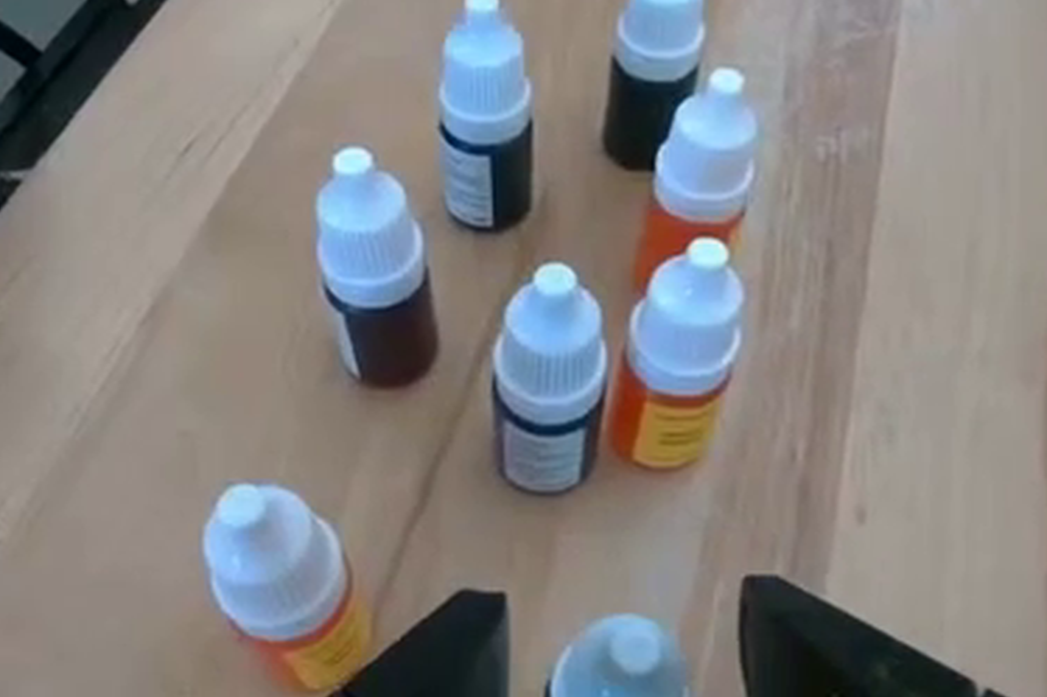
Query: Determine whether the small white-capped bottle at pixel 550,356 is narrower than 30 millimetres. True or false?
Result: true
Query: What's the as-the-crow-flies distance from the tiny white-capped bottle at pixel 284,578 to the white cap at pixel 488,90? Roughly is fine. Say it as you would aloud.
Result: one hundred millimetres
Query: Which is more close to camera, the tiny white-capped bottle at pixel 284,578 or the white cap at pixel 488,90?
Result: the tiny white-capped bottle
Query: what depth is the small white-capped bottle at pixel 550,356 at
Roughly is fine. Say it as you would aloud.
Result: one hundred thirty-three millimetres
